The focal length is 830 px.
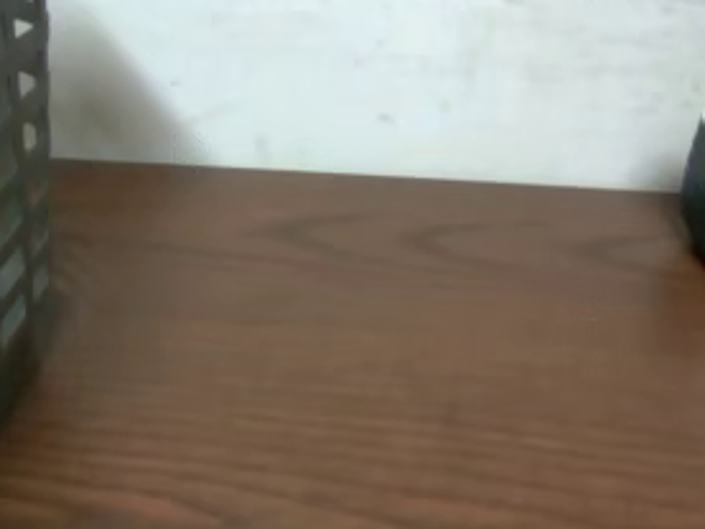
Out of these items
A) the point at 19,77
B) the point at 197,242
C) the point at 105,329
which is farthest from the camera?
the point at 197,242

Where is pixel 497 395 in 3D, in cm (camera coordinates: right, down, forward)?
(7.0, 6.4, 39.9)

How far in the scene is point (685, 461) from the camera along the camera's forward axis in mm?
365

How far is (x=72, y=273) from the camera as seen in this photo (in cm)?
47.1

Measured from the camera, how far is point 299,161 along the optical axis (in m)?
0.622

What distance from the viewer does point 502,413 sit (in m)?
0.387

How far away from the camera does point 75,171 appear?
59.4 cm

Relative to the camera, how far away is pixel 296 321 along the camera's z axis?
443 mm

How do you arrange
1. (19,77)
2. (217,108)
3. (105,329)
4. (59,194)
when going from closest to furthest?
(19,77) < (105,329) < (59,194) < (217,108)

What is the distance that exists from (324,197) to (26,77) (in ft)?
0.842

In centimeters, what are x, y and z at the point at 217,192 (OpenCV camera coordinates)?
(-9.4, -5.0, 57.9)

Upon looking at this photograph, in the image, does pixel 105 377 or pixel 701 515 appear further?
pixel 105 377

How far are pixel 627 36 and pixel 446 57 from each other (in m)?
0.125

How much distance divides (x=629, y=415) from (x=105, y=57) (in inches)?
16.56

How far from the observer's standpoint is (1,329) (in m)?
0.332

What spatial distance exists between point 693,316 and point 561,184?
0.184 metres

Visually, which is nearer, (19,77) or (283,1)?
(19,77)

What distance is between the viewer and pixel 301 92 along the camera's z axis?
59.6 centimetres

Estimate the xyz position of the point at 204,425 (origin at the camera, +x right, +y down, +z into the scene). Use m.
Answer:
(-0.066, 0.072, 0.366)

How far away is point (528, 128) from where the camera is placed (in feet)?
2.002

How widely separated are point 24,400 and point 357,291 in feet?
0.622
